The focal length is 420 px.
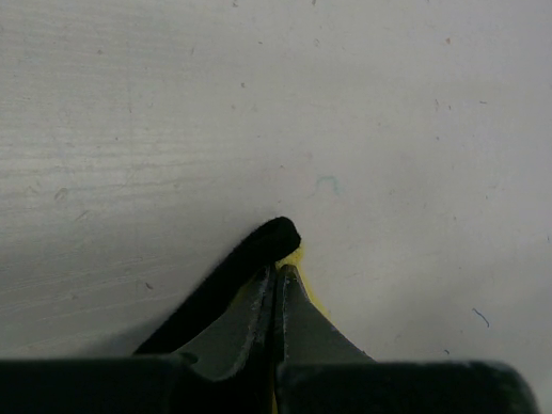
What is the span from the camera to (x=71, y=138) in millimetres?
119

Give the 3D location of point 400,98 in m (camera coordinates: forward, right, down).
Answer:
(0.218, 0.067, -0.058)

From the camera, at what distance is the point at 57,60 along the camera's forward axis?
0.388ft

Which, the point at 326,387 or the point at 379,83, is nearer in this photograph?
the point at 326,387

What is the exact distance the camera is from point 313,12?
18.2cm

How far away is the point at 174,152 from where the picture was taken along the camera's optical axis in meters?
0.137

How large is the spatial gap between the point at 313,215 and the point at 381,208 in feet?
0.149

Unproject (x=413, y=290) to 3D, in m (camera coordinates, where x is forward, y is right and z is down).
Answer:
(0.211, 0.071, 0.043)

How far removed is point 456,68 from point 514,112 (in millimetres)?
89

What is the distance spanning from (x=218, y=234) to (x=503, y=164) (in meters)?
0.239

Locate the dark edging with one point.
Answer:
(259, 245)

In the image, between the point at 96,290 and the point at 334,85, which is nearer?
the point at 96,290

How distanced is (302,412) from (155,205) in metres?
0.109

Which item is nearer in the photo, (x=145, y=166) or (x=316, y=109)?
(x=145, y=166)

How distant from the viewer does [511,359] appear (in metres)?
0.274

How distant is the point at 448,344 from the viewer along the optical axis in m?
0.227

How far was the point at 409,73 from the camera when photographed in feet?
0.738

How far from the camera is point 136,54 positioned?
0.433 feet
